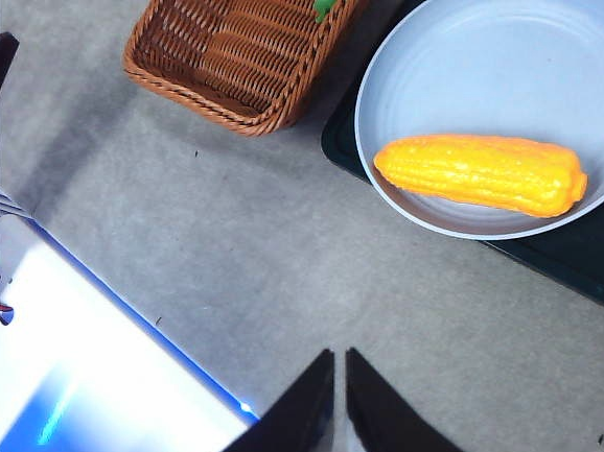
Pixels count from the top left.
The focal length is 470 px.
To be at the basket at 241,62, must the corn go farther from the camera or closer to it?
farther
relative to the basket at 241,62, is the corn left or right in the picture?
right
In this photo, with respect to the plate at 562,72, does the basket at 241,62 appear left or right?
left
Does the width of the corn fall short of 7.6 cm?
yes
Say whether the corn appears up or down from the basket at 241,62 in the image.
down
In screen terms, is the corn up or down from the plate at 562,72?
down
